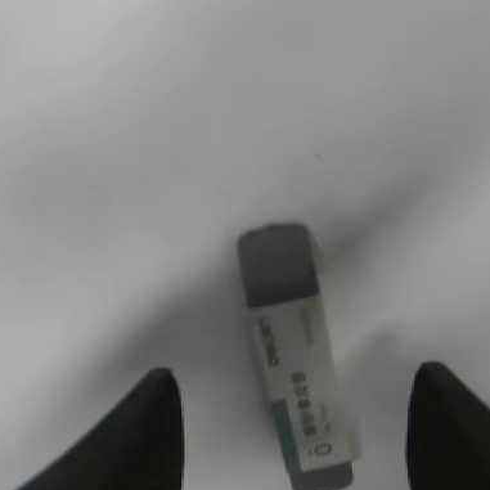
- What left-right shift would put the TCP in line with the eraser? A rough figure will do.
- left by 2 millimeters
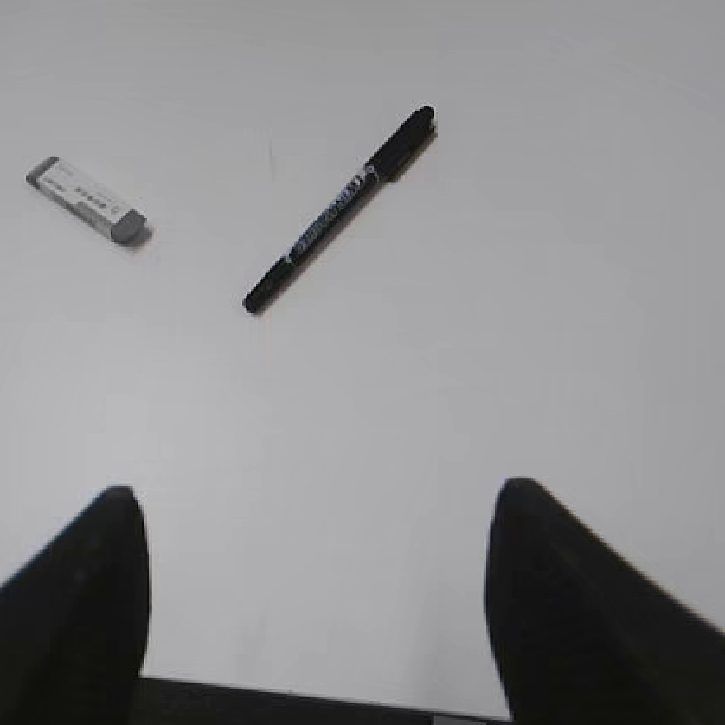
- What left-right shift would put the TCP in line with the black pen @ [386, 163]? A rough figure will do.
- right by 36 millimeters
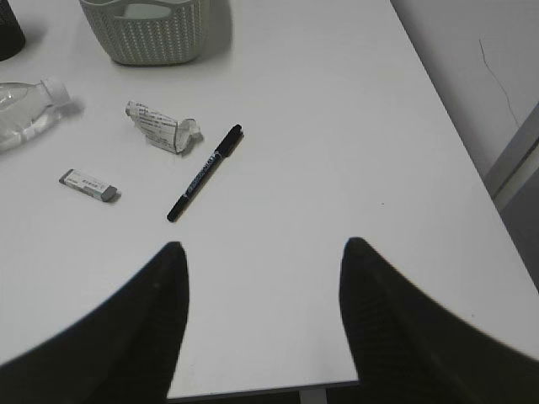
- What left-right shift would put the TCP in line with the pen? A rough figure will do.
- left by 41 millimeters
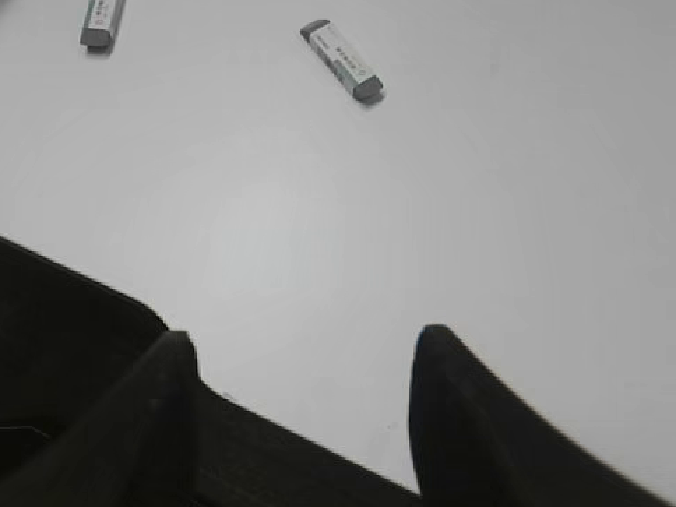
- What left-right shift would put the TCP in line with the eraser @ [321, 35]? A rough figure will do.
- right by 14 millimeters
